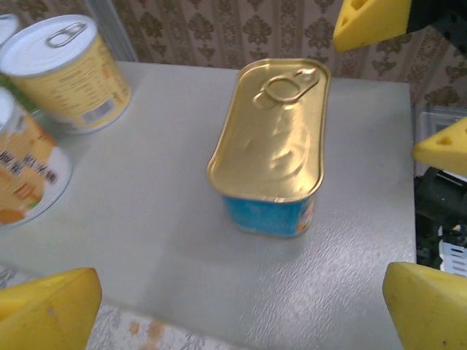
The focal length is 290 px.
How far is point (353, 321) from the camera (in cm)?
13.8
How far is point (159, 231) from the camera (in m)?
0.180
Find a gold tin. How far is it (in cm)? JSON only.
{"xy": [265, 168], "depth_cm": 13.7}
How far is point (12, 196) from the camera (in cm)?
18.1
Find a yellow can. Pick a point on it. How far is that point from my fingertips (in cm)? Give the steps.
Where the fingertips would meet: at (241, 279), depth ≈ 9.4 cm
Yellow can: at (59, 61), depth ≈ 19.6 cm
Ahead = object depth - fingertip depth = 19.6 - 9.4 = 10.2 cm
Right of the fingertips ≈ -12.5 cm
Down from the fingertips ≈ -11.4 cm
Straight-line distance = √(ahead² + right² + down²) = √(10.2² + (-12.5)² + (-11.4)²) = 19.8 cm
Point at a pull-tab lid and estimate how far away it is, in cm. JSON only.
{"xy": [54, 41], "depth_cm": 21.4}
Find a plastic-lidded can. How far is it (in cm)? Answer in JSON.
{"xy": [34, 167], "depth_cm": 18.7}
